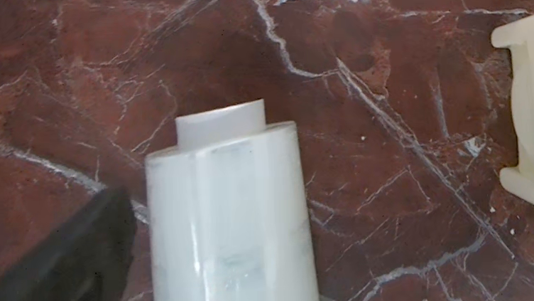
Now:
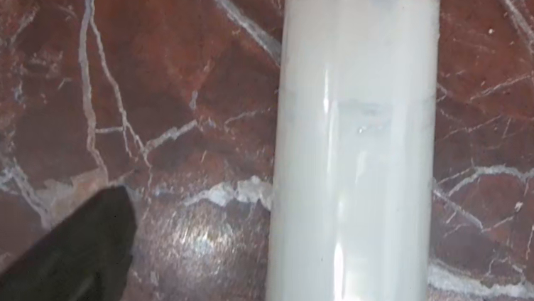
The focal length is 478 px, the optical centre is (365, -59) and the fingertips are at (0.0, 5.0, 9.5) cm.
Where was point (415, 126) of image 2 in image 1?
[288, 261]
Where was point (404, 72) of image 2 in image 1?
[268, 211]
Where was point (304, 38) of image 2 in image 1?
[166, 207]
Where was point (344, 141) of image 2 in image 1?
[220, 300]
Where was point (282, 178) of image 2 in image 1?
out of view
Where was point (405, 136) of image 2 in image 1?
[278, 275]
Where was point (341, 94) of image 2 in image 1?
[212, 252]
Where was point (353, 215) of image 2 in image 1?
out of view
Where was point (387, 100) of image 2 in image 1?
[256, 244]
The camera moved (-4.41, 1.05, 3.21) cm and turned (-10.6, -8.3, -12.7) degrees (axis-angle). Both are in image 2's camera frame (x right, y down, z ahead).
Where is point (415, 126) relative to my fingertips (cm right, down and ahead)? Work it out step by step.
In image 1: (288, 261)
Lens distortion: small
With the camera's turn undone = (288, 261) rotated by (10.6, 8.3, 12.7) degrees = (310, 127)
Disparity in x = 310 − 415 = -105 px
Pixels from centre = 310 − 365 = -55 px
Depth = (focal length × move right − pixels from centre × move ahead) ÷ disparity = (478 × (-4.41) − (-55) × 3.21) ÷ (-105) = (-2107.98 − (-176.55)) ÷ (-105) = -1931.43 ÷ (-105) = 18.4 cm
Right of the camera ≈ 1.9 cm
Down from the camera ≈ 6.7 cm
From the fingertips = (right, down, depth) − fingertips = (1.9, 6.7, 18.4) − (0.0, 5.0, 9.5) = (1.9, 1.7, 8.9) cm
Is that point where the fingertips would close? no
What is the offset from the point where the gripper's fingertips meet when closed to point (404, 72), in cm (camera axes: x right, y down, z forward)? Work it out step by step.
In image 1: (268, 211)
Lens distortion: small
With the camera's turn undone = (268, 211) rotated by (10.6, 8.3, 12.7) degrees = (301, 83)
Disparity in x = 301 − 404 = -103 px
Pixels from centre = 301 − 365 = -64 px
Depth = (focal length × move right − pixels from centre × move ahead) ÷ disparity = (478 × (-4.41) − (-64) × 3.21) ÷ (-103) = (-2107.98 − (-205.44)) ÷ (-103) = -1902.54 ÷ (-103) = 18.5 cm
Right of the camera ≈ 1.5 cm
Down from the camera ≈ 4.7 cm
From the fingertips = (right, down, depth) − fingertips = (1.5, 4.7, 18.5) − (0.0, 5.0, 9.5) = (1.5, -0.3, 9.0) cm
Is that point where the fingertips would close? no
